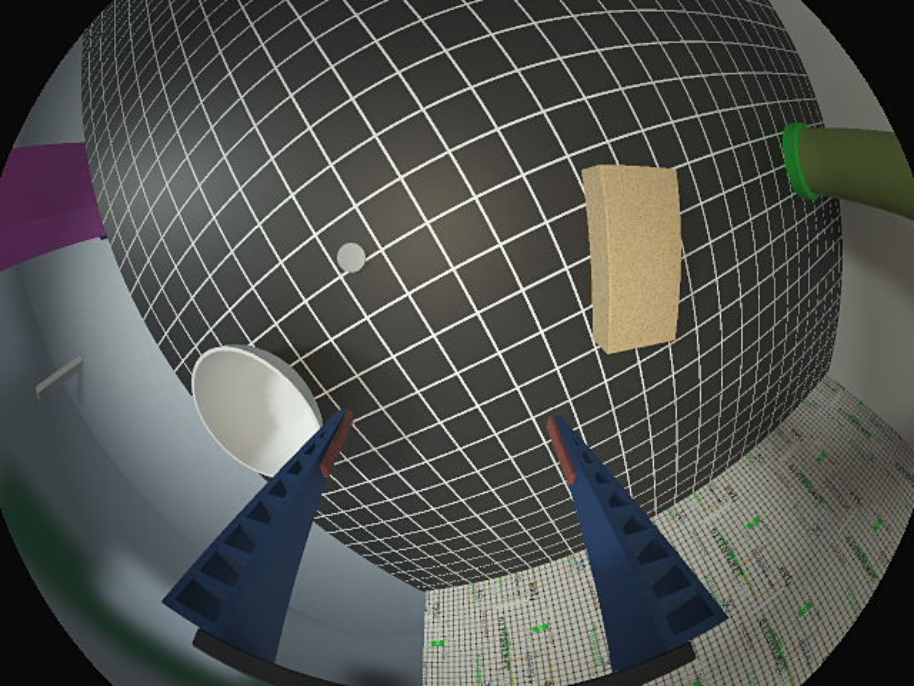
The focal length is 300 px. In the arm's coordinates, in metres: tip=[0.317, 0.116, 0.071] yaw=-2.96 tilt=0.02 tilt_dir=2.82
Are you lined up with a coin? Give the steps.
Coin: pixel (352, 257)
Where the gripper would land: (450, 343)
Gap right in the picture: about -0.067 m
Gap up in the picture: about 0.060 m
Picture right, in the arm's axes = (cos(yaw), sin(yaw)) = (cos(-2.96), sin(-2.96)) = (-0.984, -0.181)
Picture up, in the arm's axes = (-sin(yaw), cos(yaw)) = (0.181, -0.984)
Move = gap right * picture right + gap up * picture up = -0.067 * (-0.984, -0.181) + 0.060 * (0.181, -0.984) = (0.077, -0.047) m
New position = tip + move = (0.317, 0.116) + (0.077, -0.047) = (0.394, 0.069) m
Distance to move = sqrt(0.077^2 + (-0.047)^2) = 0.090 m
Lined up (within 0.02 m)? 0.090 >= 0.02, so no
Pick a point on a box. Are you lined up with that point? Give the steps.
Box: pixel (633, 255)
Where the gripper would land: (450, 343)
Gap right in the picture: about 0.110 m
Gap up in the picture: about 0.075 m
Picture right, in the arm's axes = (cos(yaw), sin(yaw)) = (cos(-2.96), sin(-2.96)) = (-0.984, -0.181)
Picture up, in the arm's axes = (-sin(yaw), cos(yaw)) = (0.181, -0.984)
Move = gap right * picture right + gap up * picture up = 0.110 * (-0.984, -0.181) + 0.075 * (0.181, -0.984) = (-0.095, -0.094) m
New position = tip + move = (0.317, 0.116) + (-0.095, -0.094) = (0.222, 0.022) m
Distance to move = sqrt((-0.095)^2 + (-0.094)^2) = 0.134 m
Lined up (within 0.02 m)? 0.134 >= 0.02, so no
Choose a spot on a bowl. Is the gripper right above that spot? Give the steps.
Bowl: pixel (254, 406)
Where the gripper would land: (450, 343)
Gap right in the picture: about -0.180 m
Gap up in the picture: about -0.068 m
Picture right, in the arm's axes = (cos(yaw), sin(yaw)) = (cos(-2.96), sin(-2.96)) = (-0.984, -0.181)
Picture up, in the arm's axes = (-sin(yaw), cos(yaw)) = (0.181, -0.984)
Move = gap right * picture right + gap up * picture up = -0.180 * (-0.984, -0.181) + (-0.068) * (0.181, -0.984) = (0.165, 0.099) m
New position = tip + move = (0.317, 0.116) + (0.165, 0.099) = (0.482, 0.215) m
Distance to move = sqrt(0.165^2 + 0.099^2) = 0.192 m
Lined up (within 0.02 m)? 0.192 >= 0.02, so no
